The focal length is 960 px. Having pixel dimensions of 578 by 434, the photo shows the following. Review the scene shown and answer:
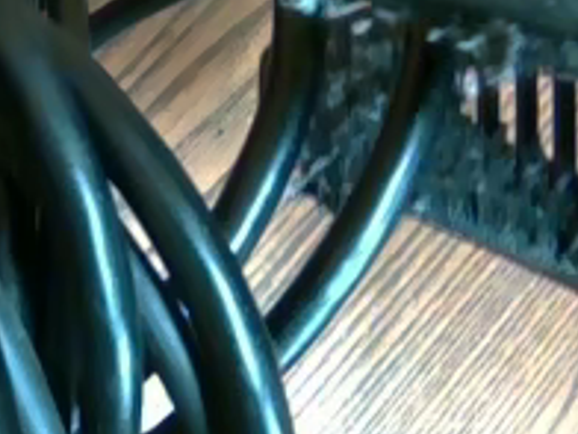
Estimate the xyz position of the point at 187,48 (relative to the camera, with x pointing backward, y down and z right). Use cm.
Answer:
(-16.7, -2.9, -1.8)

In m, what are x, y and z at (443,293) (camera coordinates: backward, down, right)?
(-0.221, 0.017, 0.032)

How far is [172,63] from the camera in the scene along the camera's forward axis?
0.543 ft

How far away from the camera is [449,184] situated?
4.80 inches

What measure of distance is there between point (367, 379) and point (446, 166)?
0.312 feet

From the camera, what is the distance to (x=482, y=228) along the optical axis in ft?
0.409

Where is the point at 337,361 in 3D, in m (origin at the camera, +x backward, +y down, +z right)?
(-0.201, 0.029, 0.009)

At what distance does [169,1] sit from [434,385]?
0.109 meters

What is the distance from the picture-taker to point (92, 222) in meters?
0.070

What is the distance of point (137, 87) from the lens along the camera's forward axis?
0.161 m

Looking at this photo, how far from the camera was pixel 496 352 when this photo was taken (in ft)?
0.771

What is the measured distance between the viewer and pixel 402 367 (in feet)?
0.705

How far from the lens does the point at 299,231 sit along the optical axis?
0.622 feet

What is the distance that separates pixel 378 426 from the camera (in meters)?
0.212
